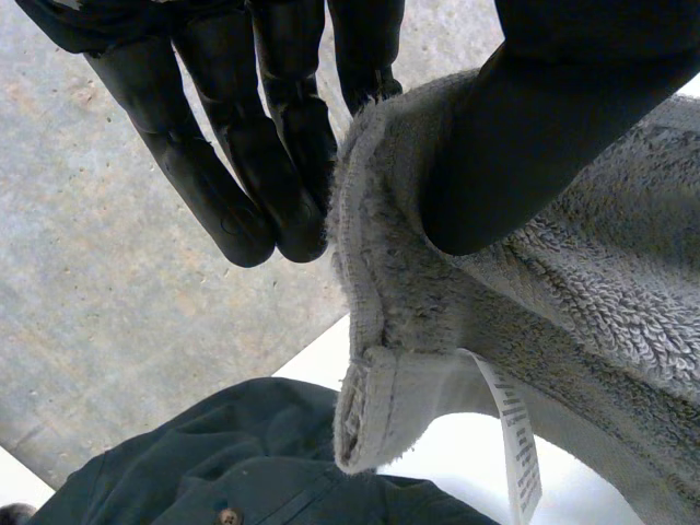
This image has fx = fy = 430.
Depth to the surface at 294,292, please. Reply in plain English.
About 590 millimetres.
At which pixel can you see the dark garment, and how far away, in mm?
220,476, 289 millimetres
